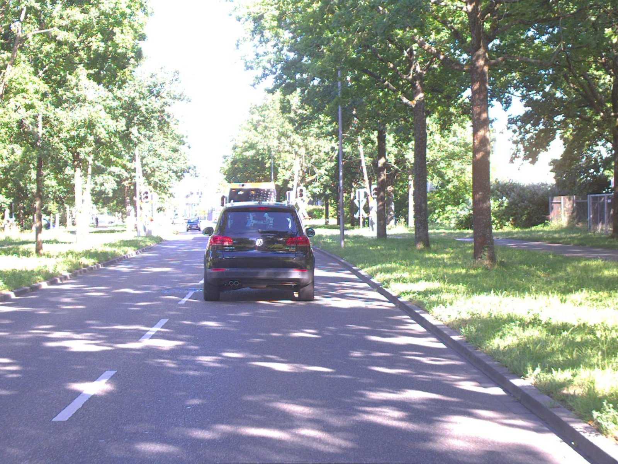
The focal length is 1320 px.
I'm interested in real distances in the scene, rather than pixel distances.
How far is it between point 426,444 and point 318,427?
94cm

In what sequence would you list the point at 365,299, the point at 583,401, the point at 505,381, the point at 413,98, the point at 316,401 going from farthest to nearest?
the point at 413,98
the point at 365,299
the point at 505,381
the point at 316,401
the point at 583,401

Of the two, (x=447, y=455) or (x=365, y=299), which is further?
(x=365, y=299)

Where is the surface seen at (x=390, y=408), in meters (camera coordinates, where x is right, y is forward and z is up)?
(0.63, 10.26, -1.36)

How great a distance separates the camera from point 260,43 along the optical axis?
1607 inches

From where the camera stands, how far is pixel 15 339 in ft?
53.2

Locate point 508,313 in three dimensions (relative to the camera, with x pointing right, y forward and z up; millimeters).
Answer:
(2413, 16034, -982)

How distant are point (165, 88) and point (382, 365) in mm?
44133

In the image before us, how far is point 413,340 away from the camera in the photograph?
15.6 metres

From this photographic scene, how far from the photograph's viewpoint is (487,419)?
9.67 metres

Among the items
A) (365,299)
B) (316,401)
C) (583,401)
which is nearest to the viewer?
(583,401)

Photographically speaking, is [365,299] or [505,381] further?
[365,299]

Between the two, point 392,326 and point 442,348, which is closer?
point 442,348

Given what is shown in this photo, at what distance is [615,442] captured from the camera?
815 cm

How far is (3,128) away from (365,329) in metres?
16.2

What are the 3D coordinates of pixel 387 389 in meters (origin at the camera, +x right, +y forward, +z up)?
(0.67, 11.28, -1.34)

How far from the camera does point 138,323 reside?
17825 mm

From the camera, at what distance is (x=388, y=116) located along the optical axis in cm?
4460

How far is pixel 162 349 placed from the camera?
1426 cm

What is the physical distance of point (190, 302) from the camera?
21.5 m

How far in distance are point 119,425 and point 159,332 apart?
703 centimetres

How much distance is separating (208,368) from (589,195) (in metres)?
56.2

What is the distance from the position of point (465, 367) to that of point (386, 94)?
28.1 m
